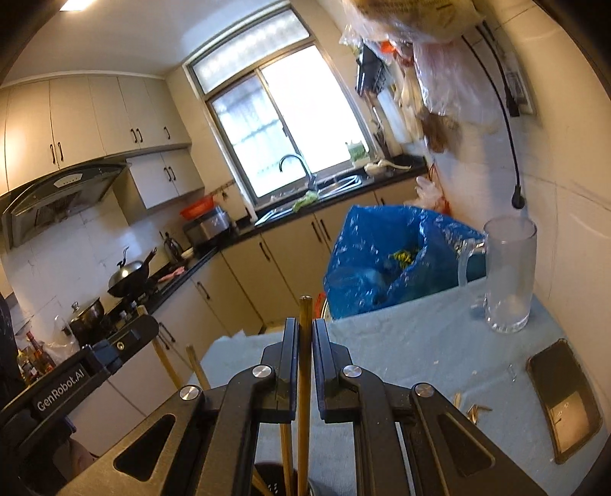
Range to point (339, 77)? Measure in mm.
Somewhere near 1354 mm.
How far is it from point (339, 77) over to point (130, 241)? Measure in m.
My estimate is 2.005 m.
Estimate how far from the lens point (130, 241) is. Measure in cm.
141.3 cm.
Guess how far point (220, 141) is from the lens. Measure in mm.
1781 mm, roughly.
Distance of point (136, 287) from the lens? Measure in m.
About 1.095 m.
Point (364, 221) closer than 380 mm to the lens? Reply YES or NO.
NO
